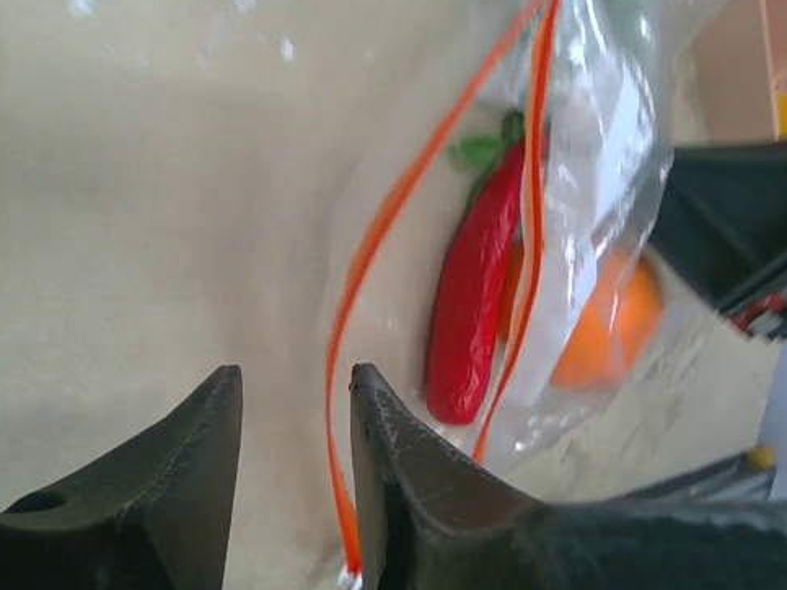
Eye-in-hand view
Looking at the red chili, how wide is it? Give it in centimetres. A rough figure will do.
3

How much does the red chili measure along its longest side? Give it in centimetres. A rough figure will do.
12

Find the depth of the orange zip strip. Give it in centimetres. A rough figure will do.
27

